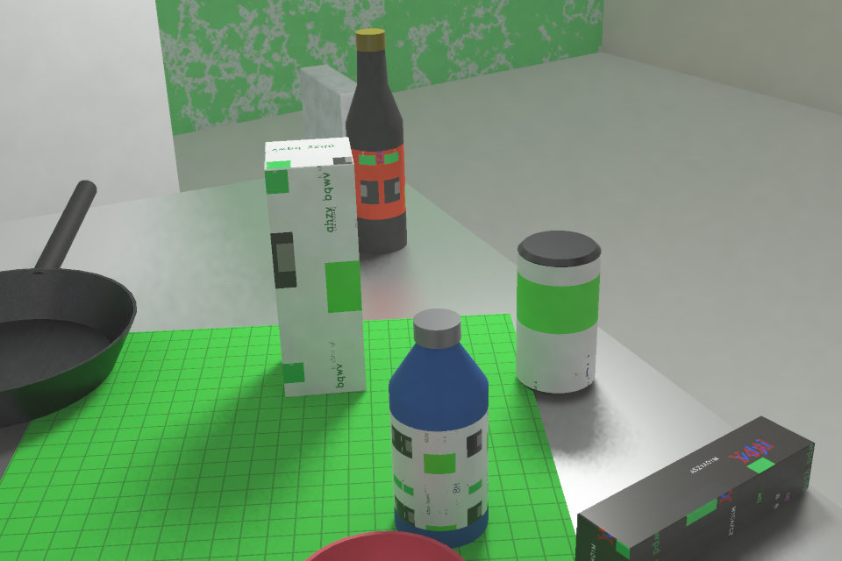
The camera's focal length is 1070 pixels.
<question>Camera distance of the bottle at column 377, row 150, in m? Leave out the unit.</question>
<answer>1.096</answer>
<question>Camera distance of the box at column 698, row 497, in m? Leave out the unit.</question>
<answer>0.683</answer>
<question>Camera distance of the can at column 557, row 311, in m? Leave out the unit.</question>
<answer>0.837</answer>
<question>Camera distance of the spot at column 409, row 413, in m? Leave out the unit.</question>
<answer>0.666</answer>
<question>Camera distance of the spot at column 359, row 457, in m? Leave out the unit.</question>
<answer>0.802</answer>
